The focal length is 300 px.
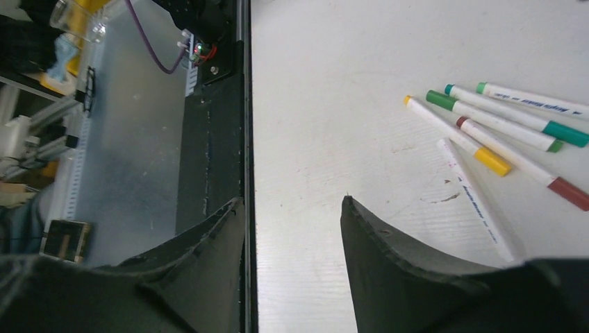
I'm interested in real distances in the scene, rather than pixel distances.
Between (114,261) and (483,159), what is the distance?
58.7cm

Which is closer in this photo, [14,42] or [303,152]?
[303,152]

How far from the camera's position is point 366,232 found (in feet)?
0.318

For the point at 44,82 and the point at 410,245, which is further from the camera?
the point at 44,82

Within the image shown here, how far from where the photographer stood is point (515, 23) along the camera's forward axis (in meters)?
0.297

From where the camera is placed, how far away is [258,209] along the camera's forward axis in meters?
0.400

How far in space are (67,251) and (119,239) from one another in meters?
0.160

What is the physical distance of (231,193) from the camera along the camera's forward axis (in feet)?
1.412

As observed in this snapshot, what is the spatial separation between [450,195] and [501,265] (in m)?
0.072

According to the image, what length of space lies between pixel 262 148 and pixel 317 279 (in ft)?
0.621

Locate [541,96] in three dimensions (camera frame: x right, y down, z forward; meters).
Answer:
(0.217, -0.064, 0.262)

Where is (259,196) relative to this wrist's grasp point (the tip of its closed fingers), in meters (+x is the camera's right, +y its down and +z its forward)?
(-0.047, 0.019, 0.255)

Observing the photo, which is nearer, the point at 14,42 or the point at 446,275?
the point at 446,275

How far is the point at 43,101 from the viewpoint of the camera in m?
2.355

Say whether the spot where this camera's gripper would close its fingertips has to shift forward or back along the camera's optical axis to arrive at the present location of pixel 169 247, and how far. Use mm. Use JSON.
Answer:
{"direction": "back", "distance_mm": 64}

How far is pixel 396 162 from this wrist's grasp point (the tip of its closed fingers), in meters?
0.207

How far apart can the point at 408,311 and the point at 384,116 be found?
0.998 ft

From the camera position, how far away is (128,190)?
564mm

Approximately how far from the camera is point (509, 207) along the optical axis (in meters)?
0.262

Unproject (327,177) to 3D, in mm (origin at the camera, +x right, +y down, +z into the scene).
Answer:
(39, 10, 360)

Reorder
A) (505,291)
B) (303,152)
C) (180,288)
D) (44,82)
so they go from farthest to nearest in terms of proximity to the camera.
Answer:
(44,82)
(303,152)
(180,288)
(505,291)

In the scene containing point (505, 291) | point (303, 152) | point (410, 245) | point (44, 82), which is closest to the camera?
point (505, 291)

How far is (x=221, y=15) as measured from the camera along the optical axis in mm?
510

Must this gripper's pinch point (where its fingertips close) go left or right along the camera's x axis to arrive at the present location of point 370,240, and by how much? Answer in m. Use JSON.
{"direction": "right", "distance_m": 0.024}

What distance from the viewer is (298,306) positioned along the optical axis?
33.9cm

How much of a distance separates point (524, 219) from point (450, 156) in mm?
80

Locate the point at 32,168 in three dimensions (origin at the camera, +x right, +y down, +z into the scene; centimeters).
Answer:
(-71.8, -0.3, 81.4)
